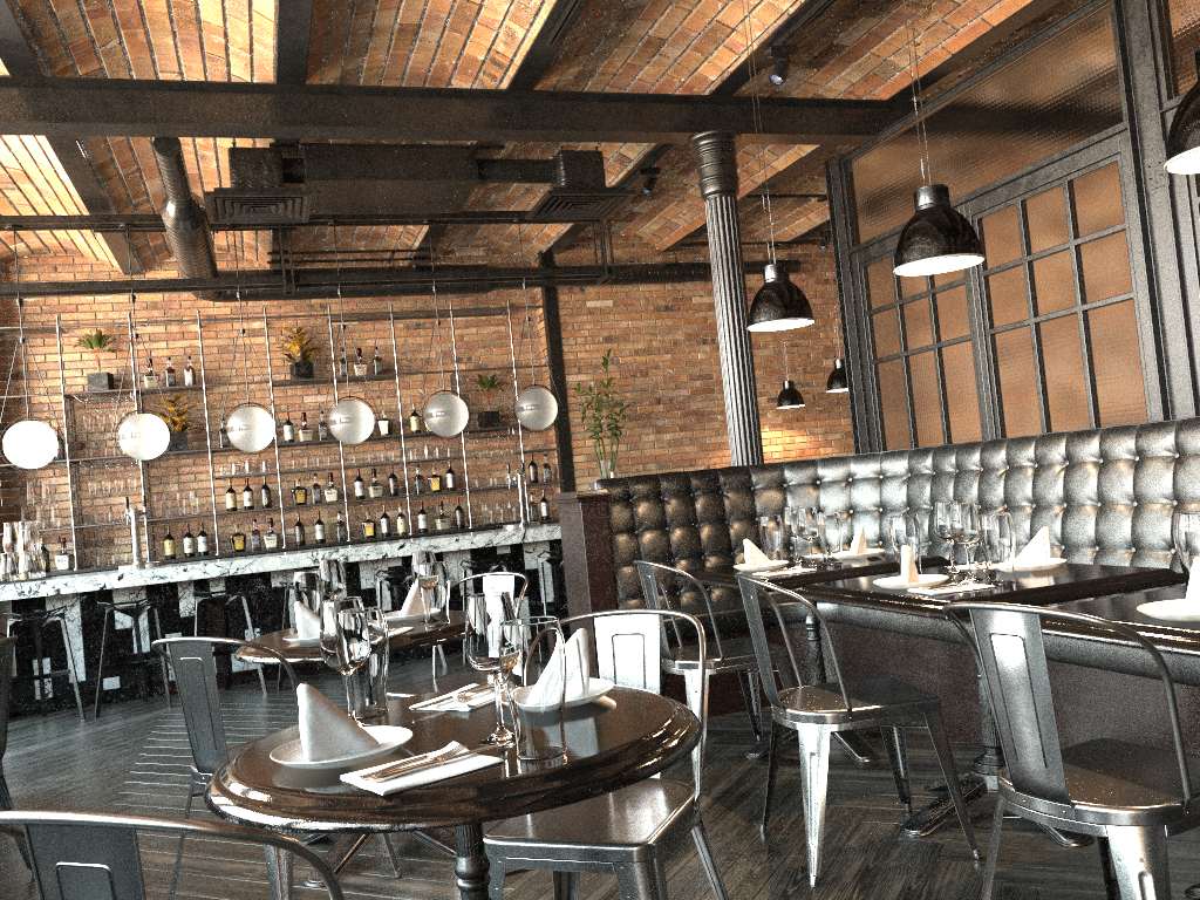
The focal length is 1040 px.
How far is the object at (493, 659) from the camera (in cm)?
174.1
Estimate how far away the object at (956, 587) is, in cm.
311.7
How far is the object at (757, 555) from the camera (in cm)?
436.3
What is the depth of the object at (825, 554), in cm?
470.2
